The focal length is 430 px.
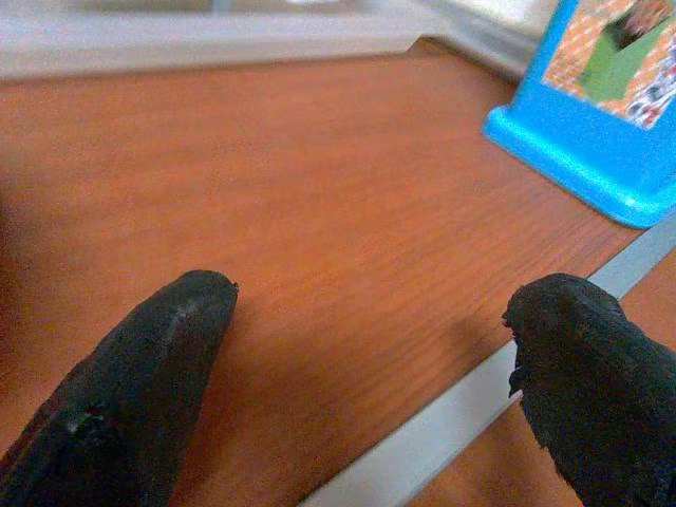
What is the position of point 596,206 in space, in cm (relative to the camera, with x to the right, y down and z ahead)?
(14.0, -2.3, 22.8)

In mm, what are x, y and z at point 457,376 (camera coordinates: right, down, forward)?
(37, 39, 129)

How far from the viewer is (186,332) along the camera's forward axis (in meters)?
0.075

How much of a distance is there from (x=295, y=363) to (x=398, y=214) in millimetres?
87

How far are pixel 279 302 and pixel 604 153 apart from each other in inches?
7.85

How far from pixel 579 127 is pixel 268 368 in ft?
0.712

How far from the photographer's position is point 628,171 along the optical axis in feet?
0.725

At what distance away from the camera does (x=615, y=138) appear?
0.222m

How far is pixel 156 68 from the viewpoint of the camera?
23.6 centimetres

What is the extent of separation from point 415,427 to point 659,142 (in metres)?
0.196

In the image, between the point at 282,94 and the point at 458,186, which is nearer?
the point at 458,186

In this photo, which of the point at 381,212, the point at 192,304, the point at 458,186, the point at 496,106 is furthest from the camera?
the point at 496,106

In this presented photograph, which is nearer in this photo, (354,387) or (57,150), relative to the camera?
(354,387)

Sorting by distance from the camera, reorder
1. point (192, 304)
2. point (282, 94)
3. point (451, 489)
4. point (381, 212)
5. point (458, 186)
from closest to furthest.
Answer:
point (192, 304) < point (451, 489) < point (381, 212) < point (458, 186) < point (282, 94)

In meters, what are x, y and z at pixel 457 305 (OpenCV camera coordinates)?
(0.043, 0.020, 0.151)

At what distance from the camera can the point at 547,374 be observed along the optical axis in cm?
8.4

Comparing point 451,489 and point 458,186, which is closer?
point 451,489

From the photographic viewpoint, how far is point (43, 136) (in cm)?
17.7

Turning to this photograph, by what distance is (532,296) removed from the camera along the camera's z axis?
0.305 feet

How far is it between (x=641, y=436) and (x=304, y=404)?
7.6 cm

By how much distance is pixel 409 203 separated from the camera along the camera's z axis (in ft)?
0.631

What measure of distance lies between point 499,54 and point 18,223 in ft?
1.180

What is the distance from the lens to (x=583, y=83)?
0.749ft
